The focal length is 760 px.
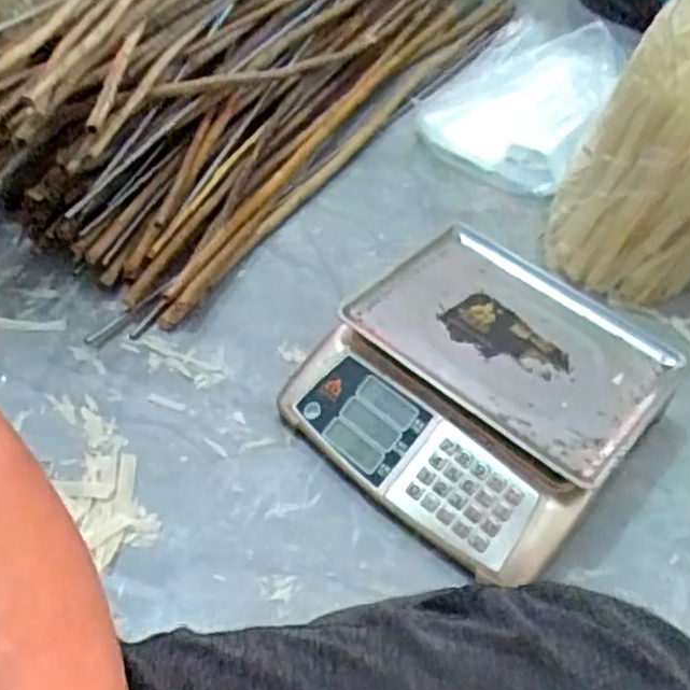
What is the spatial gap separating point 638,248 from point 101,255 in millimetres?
698

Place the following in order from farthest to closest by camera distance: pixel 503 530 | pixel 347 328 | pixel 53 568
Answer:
pixel 347 328, pixel 503 530, pixel 53 568

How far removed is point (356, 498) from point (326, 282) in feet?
1.083

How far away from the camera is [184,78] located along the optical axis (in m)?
1.128

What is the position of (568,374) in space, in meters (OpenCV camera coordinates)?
(0.250, 0.033, 0.848)

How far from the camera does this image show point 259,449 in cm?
86.5

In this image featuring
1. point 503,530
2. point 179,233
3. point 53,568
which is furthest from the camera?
point 179,233

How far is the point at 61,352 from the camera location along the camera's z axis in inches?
36.69

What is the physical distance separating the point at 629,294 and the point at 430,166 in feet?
1.325

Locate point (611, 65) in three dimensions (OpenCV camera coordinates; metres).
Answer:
(0.429, -0.450, 1.218)

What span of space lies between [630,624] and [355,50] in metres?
1.305

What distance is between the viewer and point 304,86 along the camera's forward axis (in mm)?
1273

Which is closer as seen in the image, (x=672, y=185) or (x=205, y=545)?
(x=205, y=545)

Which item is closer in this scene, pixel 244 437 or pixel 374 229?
pixel 244 437

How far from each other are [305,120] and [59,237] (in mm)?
472

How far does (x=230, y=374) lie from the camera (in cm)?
93.1

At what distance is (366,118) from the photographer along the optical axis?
4.395 ft

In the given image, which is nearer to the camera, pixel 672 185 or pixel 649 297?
pixel 672 185

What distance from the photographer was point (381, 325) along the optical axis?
877 mm

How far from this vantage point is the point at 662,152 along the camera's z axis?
883 millimetres

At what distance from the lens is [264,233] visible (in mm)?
1127

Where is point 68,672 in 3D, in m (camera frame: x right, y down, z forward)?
(-0.101, 0.119, 0.277)

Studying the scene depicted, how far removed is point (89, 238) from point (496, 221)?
637 mm
